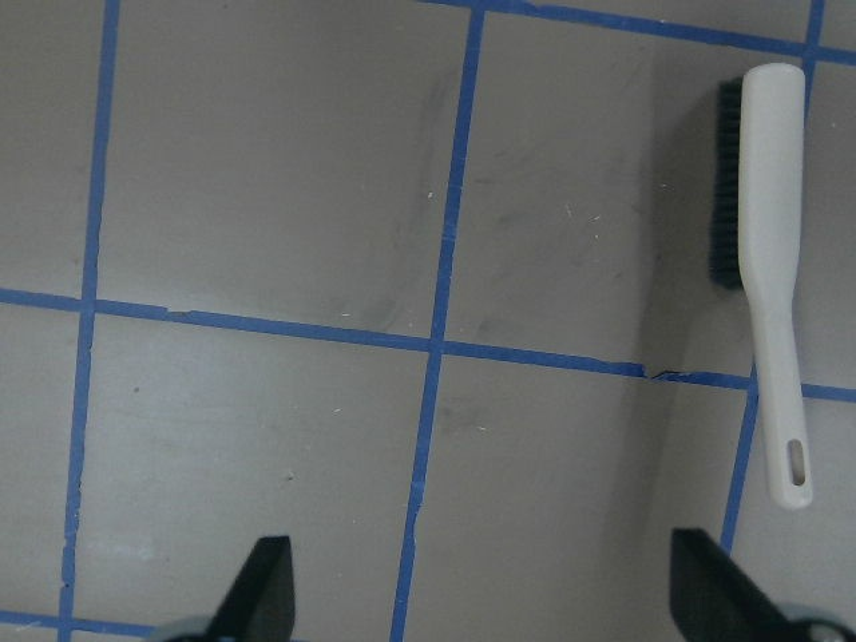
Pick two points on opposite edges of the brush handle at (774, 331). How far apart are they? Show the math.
True span ≈ 26.9 cm
Endpoints: (769, 64), (778, 502)
Span in the image = √((778 − 769)² + (502 − 64)²) = 438 px
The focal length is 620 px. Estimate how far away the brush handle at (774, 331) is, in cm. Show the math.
Distance = focal length × true span / span in the image = 620 × 26.9 / 438 = 38.1 cm
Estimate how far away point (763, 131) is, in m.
0.386
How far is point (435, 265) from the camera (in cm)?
44.0
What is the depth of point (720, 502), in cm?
46.9
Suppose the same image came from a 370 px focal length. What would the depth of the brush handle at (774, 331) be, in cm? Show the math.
Distance = focal length × true span / span in the image = 370 × 26.9 / 438 = 22.7 cm
